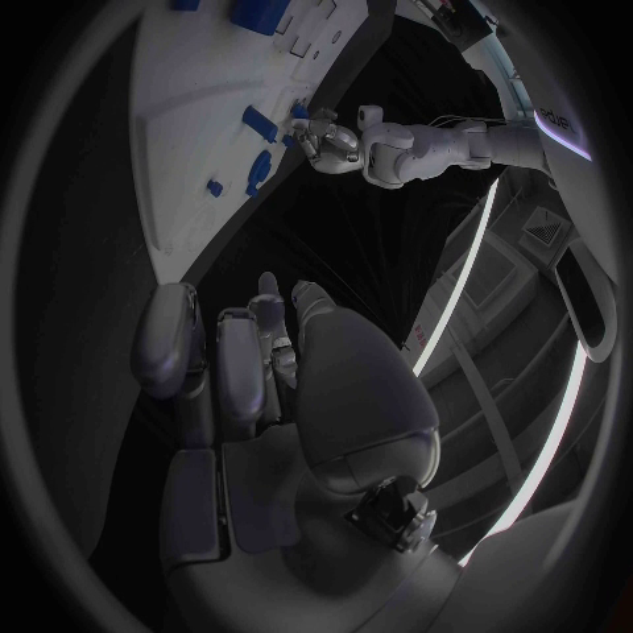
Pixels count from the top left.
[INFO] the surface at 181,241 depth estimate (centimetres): 18.1
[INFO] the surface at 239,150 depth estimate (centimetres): 16.9
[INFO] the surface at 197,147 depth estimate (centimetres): 10.2
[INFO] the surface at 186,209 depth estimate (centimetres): 14.4
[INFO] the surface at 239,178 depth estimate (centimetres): 24.5
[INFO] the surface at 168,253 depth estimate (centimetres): 16.3
